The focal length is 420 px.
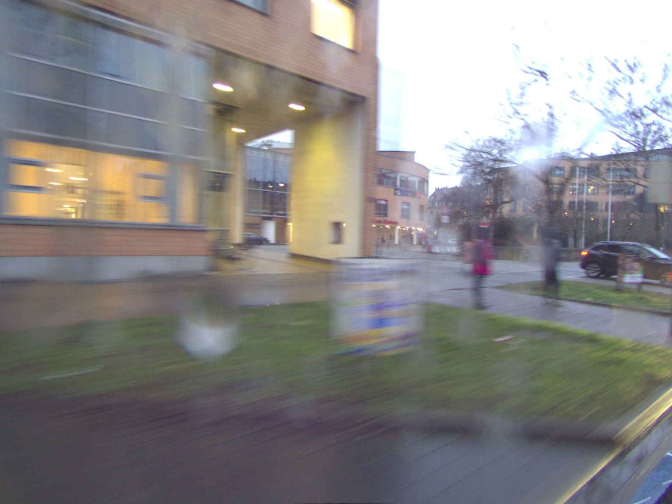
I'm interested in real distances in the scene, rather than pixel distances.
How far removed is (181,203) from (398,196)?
51.7 meters

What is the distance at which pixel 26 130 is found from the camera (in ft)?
31.1

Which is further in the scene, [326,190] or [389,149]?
[326,190]

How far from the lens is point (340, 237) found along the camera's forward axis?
18.3 meters

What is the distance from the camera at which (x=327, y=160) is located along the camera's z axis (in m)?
18.2

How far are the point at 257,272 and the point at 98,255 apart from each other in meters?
4.53

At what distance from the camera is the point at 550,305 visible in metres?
9.73

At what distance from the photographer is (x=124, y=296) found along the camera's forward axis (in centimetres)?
820

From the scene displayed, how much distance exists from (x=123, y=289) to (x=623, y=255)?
46.2 feet

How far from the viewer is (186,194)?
1226 cm

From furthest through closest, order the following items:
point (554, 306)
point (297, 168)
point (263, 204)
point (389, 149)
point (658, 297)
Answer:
point (263, 204), point (297, 168), point (658, 297), point (554, 306), point (389, 149)

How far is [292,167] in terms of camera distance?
66.5ft

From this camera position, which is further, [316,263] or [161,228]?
[316,263]

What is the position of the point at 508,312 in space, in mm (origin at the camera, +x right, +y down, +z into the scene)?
(3501, 1178, 8390)

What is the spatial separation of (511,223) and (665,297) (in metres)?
27.9

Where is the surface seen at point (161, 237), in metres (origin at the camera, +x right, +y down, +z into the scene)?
(-4.76, -0.40, 11.50)

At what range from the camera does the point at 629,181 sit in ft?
61.6

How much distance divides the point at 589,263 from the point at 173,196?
53.1ft

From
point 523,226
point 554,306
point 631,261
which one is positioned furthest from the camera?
point 523,226

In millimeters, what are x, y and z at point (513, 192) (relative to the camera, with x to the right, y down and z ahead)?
(12273, -3962, 28412)

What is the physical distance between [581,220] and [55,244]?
44.9 metres

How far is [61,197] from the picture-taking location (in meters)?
10.3

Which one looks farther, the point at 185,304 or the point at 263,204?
the point at 263,204
